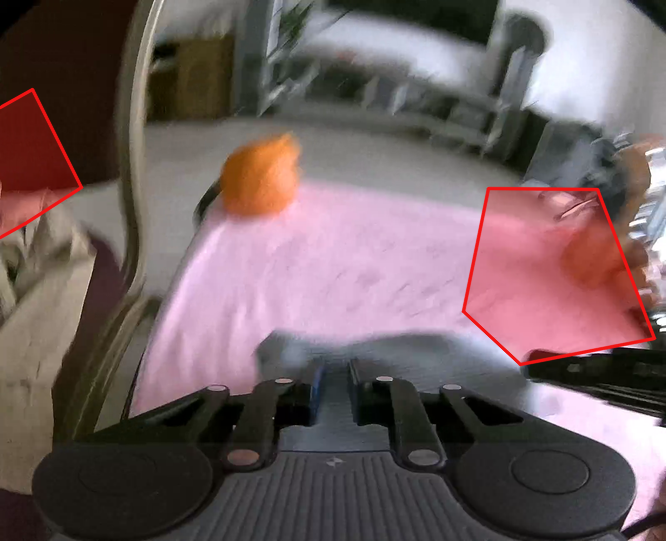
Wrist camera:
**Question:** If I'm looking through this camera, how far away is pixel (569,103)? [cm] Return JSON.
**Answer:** {"result_cm": 162}

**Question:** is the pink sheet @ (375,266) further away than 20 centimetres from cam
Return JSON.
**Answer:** {"result": true}

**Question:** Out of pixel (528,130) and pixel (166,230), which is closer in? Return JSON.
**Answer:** {"result": "pixel (166,230)"}

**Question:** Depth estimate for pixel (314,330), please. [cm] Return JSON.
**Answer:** {"result_cm": 26}

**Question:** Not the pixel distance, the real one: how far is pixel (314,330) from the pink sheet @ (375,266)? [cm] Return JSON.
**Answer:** {"result_cm": 11}

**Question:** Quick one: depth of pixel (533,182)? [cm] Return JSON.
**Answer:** {"result_cm": 183}

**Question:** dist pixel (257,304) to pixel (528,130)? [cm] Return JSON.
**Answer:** {"result_cm": 245}

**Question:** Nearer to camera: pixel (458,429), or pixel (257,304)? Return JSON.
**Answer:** {"result": "pixel (458,429)"}

